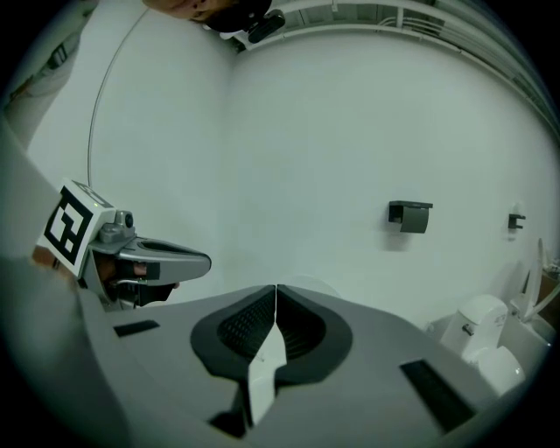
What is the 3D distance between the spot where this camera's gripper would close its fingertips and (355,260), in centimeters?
62.8

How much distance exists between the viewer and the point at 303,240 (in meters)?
0.679

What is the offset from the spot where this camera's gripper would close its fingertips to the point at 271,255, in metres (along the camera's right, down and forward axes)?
(-0.041, 0.152, 0.647)

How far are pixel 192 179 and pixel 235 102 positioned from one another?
0.697 m

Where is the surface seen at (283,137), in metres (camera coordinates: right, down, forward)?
(0.023, -0.470, 0.673)

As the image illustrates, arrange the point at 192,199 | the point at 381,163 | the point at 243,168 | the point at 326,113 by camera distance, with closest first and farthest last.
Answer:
the point at 381,163 < the point at 326,113 < the point at 192,199 < the point at 243,168

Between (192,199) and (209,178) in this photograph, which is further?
(209,178)

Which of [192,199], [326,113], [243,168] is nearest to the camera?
[326,113]

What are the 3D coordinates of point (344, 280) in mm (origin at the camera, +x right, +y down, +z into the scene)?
(334, 308, 609)

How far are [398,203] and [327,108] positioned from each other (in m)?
0.605

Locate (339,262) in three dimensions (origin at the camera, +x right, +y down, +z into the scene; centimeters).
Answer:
(29.9, 20.8, 61.7)

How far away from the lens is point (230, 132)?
811mm

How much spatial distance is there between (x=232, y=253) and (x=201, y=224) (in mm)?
280

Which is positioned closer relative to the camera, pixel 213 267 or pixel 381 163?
pixel 381 163

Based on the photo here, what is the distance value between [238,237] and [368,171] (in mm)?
827

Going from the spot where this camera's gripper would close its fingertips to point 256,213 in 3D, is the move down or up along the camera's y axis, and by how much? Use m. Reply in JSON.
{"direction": "up", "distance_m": 0.100}

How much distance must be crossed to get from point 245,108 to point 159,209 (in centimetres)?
86.1

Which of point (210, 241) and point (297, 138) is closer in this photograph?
point (297, 138)

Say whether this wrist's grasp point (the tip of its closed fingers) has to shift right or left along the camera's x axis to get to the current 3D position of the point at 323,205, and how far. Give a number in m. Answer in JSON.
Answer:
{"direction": "right", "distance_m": 0.221}

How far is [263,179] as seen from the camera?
2.423 ft

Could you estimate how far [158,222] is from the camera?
518 millimetres

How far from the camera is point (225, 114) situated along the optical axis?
824 millimetres

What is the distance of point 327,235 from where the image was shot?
631mm

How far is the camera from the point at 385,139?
481 mm

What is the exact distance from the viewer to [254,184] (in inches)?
30.08

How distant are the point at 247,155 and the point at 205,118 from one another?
1.344ft

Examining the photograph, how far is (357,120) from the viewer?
0.519 m
